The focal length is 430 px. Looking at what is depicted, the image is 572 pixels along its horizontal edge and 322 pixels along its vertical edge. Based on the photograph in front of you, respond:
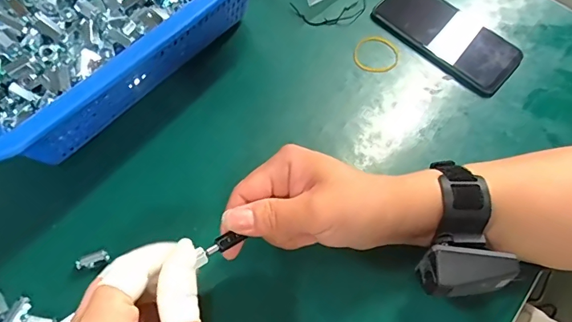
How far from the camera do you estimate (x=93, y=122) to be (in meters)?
0.370

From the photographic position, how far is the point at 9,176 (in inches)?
15.41

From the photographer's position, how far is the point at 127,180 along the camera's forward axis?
1.294 ft

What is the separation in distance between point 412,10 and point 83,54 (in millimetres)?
326

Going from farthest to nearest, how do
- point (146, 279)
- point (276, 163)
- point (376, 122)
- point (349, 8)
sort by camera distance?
point (349, 8) → point (376, 122) → point (276, 163) → point (146, 279)

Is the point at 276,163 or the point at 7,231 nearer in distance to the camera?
the point at 276,163

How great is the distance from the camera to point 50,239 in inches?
14.42

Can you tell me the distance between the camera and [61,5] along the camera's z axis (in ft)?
1.134

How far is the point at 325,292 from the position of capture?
13.49 inches

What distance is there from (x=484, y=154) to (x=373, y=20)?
0.612 ft

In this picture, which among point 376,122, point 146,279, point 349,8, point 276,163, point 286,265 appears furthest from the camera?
point 349,8

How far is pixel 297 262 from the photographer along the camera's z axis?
349 millimetres

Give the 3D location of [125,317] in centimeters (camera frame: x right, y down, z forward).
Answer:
(-8.4, 8.2, 23.7)

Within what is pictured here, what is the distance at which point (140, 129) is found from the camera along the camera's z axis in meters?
0.418

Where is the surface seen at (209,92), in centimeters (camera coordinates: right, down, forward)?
(-7.5, -6.8, 43.0)

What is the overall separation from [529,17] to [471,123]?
16.3 centimetres

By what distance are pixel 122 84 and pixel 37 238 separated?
14.3cm

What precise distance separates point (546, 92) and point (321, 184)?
29.0 cm

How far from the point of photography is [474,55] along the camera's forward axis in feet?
1.407

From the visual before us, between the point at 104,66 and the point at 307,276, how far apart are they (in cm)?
22.5

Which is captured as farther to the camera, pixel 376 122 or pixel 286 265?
pixel 376 122

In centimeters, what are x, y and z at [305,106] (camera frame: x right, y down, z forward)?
(2.0, -5.4, 42.2)
